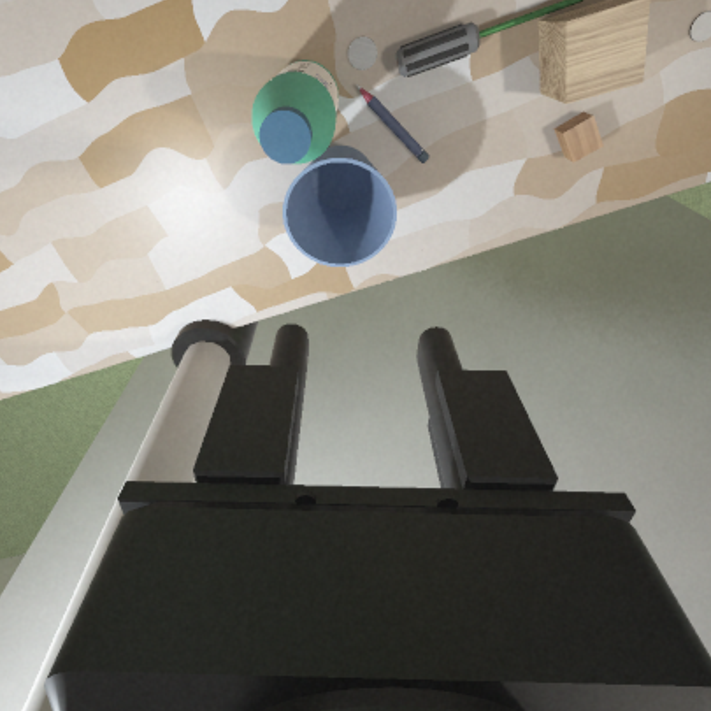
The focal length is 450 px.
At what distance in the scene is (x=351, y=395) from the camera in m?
0.765

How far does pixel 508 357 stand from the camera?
0.711 meters

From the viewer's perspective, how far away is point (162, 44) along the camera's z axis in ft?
1.122

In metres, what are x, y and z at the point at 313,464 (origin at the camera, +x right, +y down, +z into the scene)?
(-0.063, 0.157, 0.682)

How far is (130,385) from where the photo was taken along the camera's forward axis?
1047 mm

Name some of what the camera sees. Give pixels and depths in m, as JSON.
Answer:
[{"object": "cup", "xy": [339, 209], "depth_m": 0.431}, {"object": "pen", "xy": [394, 125], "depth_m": 0.379}, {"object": "screwdriver", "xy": [460, 41], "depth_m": 0.329}, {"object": "block", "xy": [578, 137], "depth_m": 0.379}, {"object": "coin", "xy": [362, 53], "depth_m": 0.349}, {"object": "cube", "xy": [594, 50], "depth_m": 0.308}]

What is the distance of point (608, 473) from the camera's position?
53.0 cm

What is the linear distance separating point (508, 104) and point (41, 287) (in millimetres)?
526

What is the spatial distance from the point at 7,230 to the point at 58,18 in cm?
22.3

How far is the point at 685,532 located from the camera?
18.29 inches

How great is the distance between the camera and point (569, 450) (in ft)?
1.854

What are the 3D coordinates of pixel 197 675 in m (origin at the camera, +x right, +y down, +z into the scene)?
(-0.027, 0.053, 0.080)

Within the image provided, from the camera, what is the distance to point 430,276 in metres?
0.962
